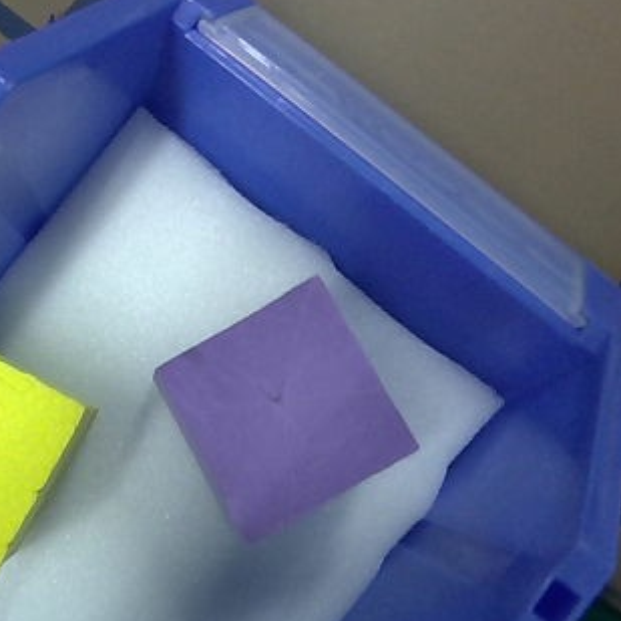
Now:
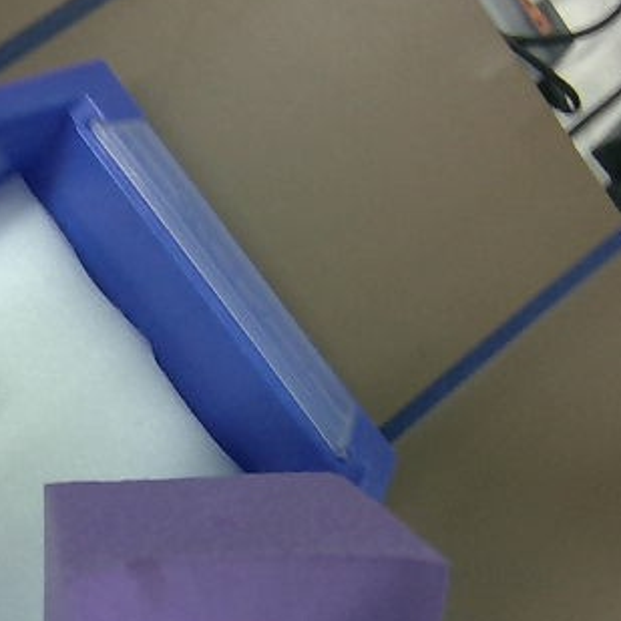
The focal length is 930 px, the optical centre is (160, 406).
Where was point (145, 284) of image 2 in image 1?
[306, 185]
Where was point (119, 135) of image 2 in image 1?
[231, 27]
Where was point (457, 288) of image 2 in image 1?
out of view
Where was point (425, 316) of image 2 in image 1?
out of view
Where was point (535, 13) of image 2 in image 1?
out of view
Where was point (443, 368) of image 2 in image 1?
out of view
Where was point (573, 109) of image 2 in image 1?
out of view
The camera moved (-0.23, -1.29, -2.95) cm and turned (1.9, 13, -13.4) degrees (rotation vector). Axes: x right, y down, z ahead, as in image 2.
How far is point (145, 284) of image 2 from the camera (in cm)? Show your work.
In image 1: (306, 185)
Lens distortion: small
Without the rotation = (306, 185) rotated by (-1.9, -13, 13.4) degrees = (138, 235)
Shift in y = 235 - 284 = -49 px
Pixels from centre = 235 - 406 = -171 px
Depth = (focal length * move down - pixels from centre * move ahead) / shift = (930 * (-1.29) - (-171) * (-2.95)) / (-49) = (-1199.7 - 504.45) / (-49) = -1704.15 / (-49) = 34.8 cm
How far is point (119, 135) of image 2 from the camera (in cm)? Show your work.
In image 1: (231, 27)
Lens distortion: small
Without the rotation = (231, 27) rotated by (-1.9, -13, 13.4) degrees = (103, 65)
Shift in y = 65 - 135 = -70 px
Pixels from centre = 65 - 406 = -341 px
Depth = (focal length * move down - pixels from centre * move ahead) / shift = (930 * (-1.29) - (-341) * (-2.95)) / (-70) = (-1199.7 - 1005.95) / (-70) = -2205.65 / (-70) = 31.5 cm
